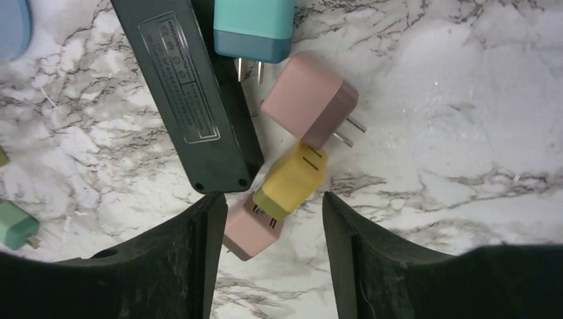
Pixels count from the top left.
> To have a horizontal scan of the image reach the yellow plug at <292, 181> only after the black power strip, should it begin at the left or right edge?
left
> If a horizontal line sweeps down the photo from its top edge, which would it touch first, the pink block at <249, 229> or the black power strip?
the black power strip
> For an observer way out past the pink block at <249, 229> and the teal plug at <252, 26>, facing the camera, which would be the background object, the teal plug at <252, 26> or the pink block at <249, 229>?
the teal plug
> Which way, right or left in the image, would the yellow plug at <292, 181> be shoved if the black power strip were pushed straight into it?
right
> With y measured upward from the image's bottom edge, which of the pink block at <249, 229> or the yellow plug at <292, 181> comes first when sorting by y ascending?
the pink block
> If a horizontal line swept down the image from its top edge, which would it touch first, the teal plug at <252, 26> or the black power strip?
the teal plug
